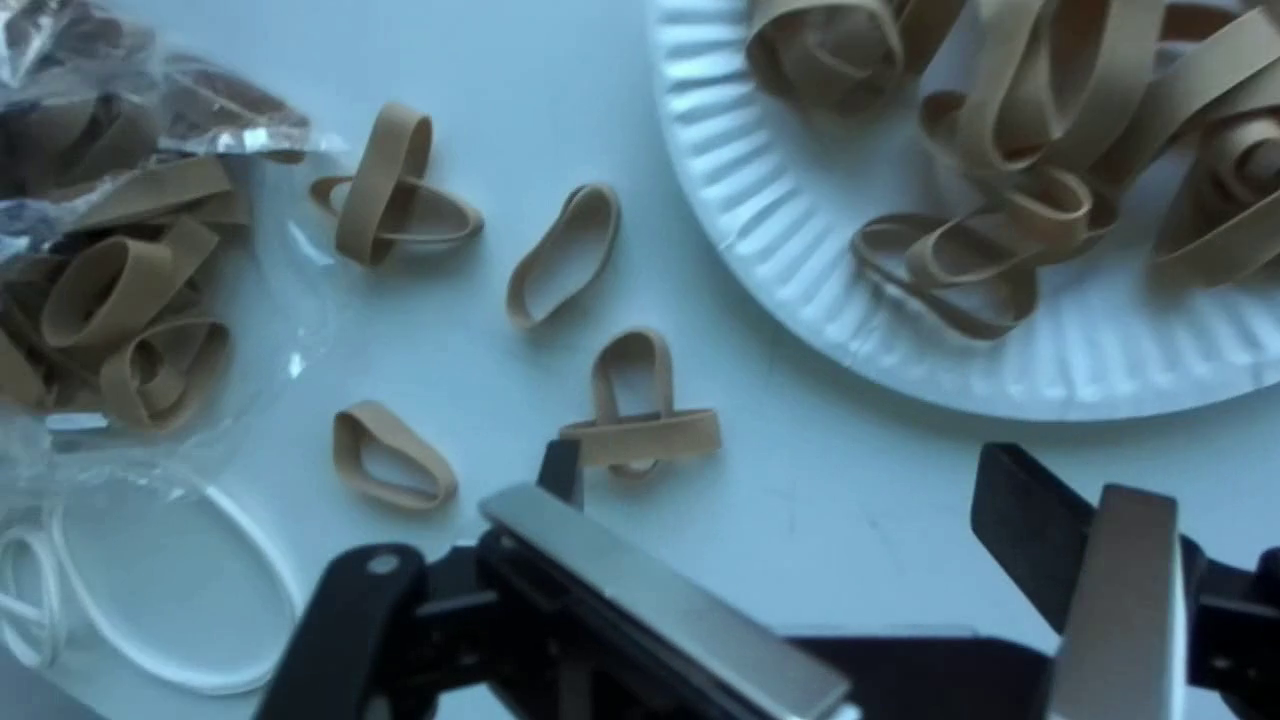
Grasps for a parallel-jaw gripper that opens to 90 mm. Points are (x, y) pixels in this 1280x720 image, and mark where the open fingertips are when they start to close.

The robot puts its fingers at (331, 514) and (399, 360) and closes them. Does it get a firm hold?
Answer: Yes

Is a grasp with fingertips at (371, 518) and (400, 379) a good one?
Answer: Yes

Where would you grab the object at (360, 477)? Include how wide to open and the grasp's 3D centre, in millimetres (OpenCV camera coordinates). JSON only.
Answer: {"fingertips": [[384, 519], [412, 392]], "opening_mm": 55, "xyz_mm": [-92, 35, 275]}

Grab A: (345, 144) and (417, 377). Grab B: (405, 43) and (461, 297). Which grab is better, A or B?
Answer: B

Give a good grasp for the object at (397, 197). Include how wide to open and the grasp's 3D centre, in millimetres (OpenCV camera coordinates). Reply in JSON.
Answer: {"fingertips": [[397, 87], [441, 264]], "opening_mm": 58, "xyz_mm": [-75, -62, 245]}

